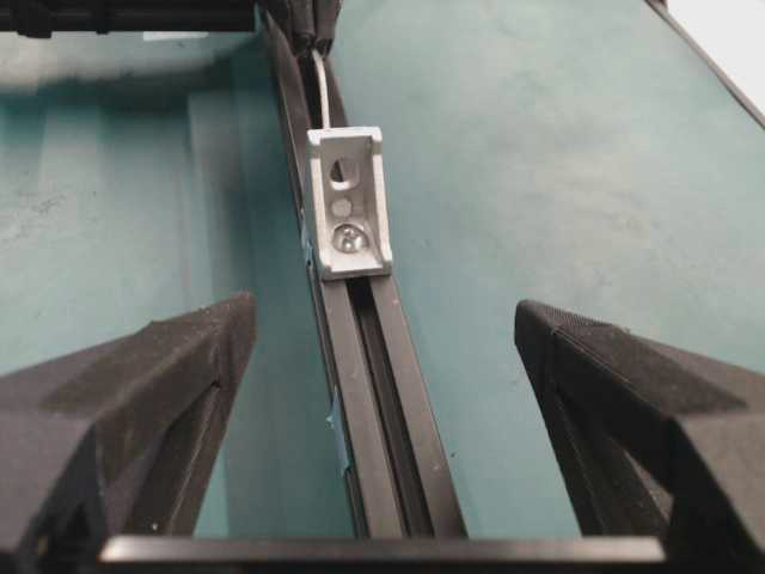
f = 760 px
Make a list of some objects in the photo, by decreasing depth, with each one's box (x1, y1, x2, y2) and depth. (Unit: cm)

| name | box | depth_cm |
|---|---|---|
| silver metal bracket | [306, 127, 392, 280] | 20.3 |
| black aluminum rail | [267, 24, 466, 538] | 15.6 |

